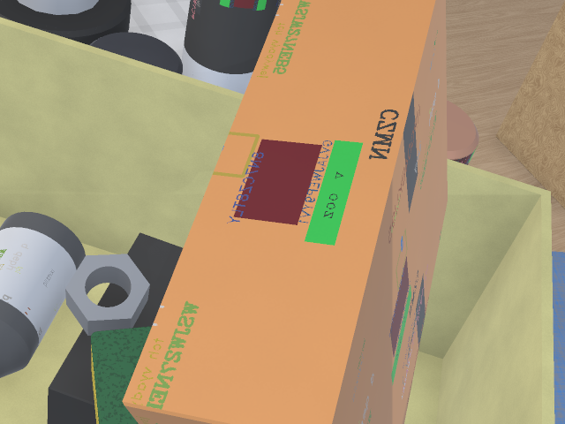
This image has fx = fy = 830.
How do the nut seen at [116, 275] and point [561, 229] compare, which is closer to the camera? The nut seen at [116, 275].
Compute the norm of the vector from point [553, 392] to the nut seen at [116, 275]. (in centimeters) 23.5 cm.
Can you see whether point [66, 308] or point [533, 402] is farther from the camera? Point [66, 308].
Depth reading at point [553, 392], in centimeters? 37.8 cm.
